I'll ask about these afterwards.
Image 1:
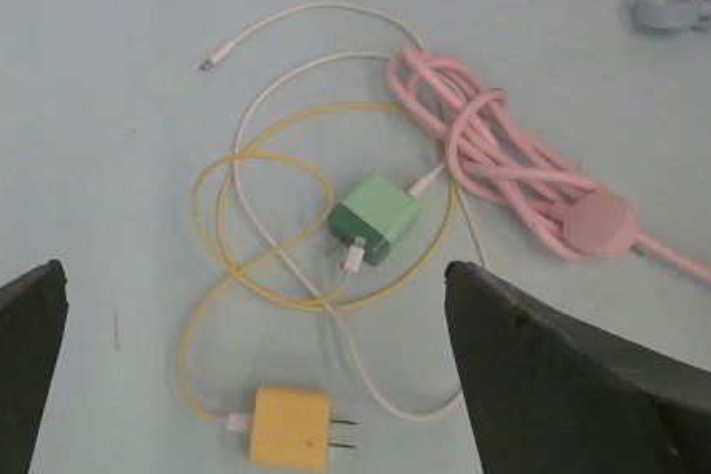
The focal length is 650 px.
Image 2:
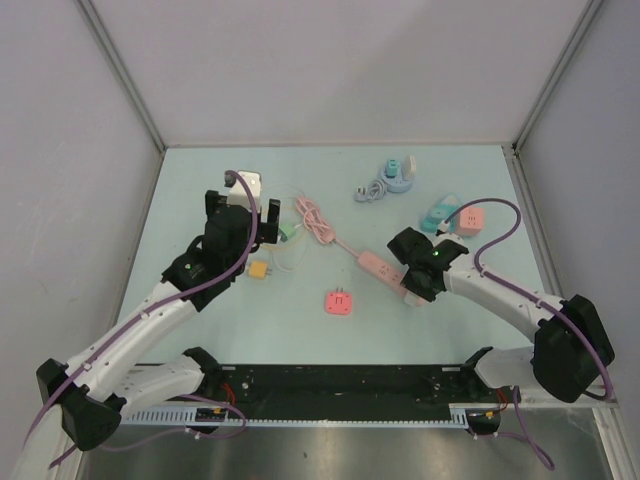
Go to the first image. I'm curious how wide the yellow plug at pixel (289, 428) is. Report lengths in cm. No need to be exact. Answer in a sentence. The yellow plug at pixel (289, 428) is approximately 4 cm in width.
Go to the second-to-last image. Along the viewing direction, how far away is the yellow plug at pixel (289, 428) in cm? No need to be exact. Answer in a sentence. The z-distance from the camera to the yellow plug at pixel (289, 428) is 35 cm.
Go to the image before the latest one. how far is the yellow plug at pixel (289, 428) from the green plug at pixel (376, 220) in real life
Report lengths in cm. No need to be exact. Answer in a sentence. The green plug at pixel (376, 220) and the yellow plug at pixel (289, 428) sit about 13 cm from each other.
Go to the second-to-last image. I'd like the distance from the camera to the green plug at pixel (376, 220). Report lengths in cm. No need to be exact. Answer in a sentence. From the lens, the green plug at pixel (376, 220) is about 39 cm away.
